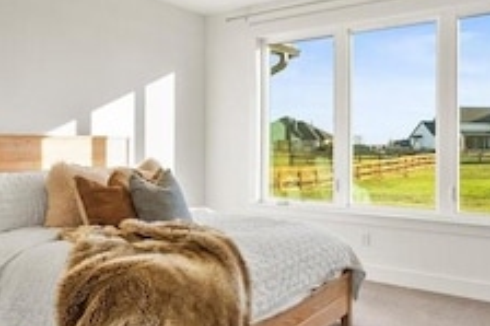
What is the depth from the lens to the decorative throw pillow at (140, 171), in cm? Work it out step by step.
Edges: (107, 174), (168, 170)
True span parallel to the image plane: about 37.1 cm
Apparent span = sqrt((168 - 107)^2 + (174 - 170)^2) = 61 px
Focal length: about 550 px
Distance from the camera = focal length * true span / apparent span = 550 * 37.1 / 61 = 334.5 cm
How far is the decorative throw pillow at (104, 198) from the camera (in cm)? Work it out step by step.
Edges: (77, 201), (132, 201)
True span parallel to the image plane: about 31.3 cm
Apparent span = 132 - 77 = 55 px
Distance from the camera = focal length * true span / apparent span = 550 * 31.3 / 55 = 313.0 cm
